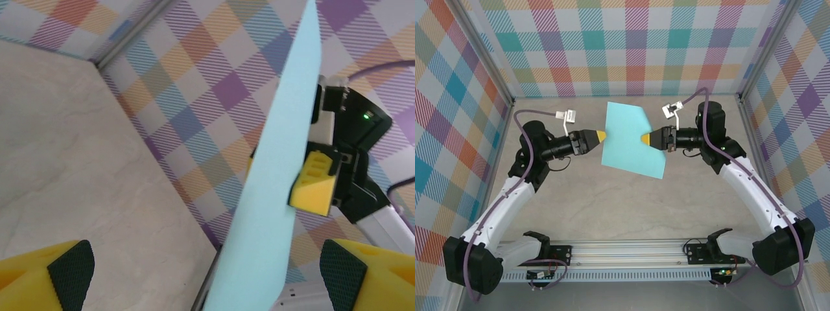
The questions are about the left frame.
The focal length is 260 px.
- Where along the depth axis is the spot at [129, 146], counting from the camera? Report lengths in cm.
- 71 centimeters
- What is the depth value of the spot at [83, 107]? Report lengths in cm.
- 64 centimeters
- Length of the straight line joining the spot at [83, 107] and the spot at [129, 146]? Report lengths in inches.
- 6 inches
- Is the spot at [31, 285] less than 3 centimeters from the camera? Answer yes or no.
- no
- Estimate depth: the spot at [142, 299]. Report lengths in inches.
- 18 inches
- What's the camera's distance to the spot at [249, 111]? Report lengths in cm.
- 77 centimeters
